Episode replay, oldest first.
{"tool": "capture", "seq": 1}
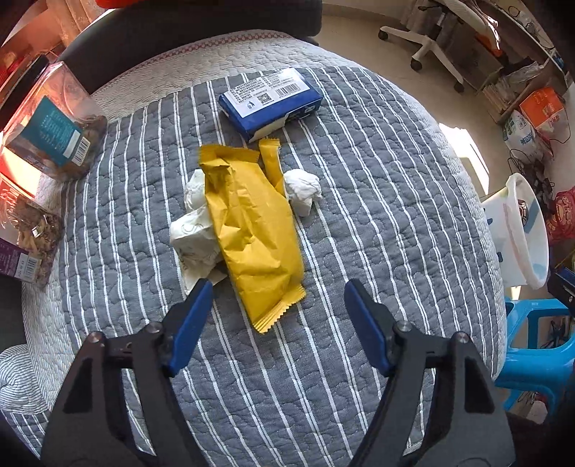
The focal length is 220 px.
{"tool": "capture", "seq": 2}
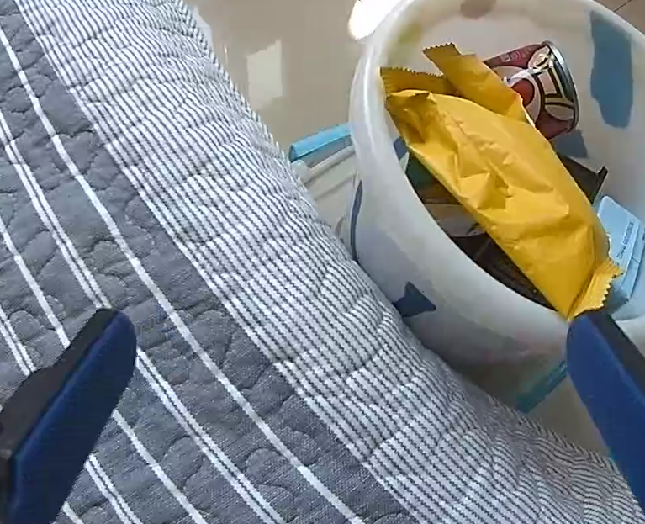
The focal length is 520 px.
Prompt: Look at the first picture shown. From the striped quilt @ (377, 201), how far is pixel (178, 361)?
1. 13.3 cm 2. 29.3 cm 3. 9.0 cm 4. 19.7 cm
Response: 4.

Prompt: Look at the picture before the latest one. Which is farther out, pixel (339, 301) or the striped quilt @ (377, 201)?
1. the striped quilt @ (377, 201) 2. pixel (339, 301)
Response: 1.

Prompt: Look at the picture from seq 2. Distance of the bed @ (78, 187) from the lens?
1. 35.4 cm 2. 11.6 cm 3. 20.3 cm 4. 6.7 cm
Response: 3.

